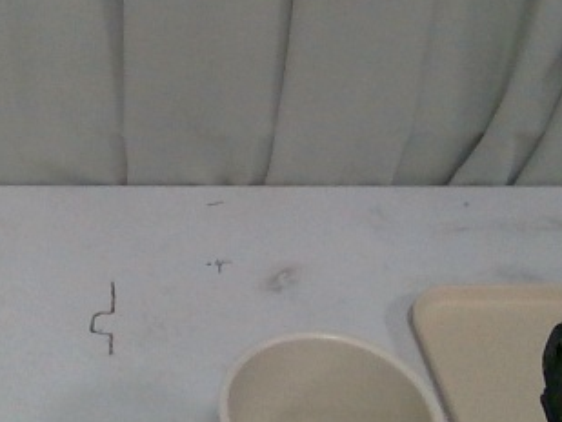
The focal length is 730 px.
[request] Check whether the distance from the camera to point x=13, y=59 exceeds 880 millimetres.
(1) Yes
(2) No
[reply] 2
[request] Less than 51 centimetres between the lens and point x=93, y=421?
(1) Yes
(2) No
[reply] 1
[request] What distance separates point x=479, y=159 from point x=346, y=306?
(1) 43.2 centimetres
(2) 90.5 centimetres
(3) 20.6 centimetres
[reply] 3
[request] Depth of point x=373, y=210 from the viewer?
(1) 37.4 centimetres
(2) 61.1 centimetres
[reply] 2
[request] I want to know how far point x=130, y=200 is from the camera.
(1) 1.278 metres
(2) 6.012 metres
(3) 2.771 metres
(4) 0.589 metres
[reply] 4
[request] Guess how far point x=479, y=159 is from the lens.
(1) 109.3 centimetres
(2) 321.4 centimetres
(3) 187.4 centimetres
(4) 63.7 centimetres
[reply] 4
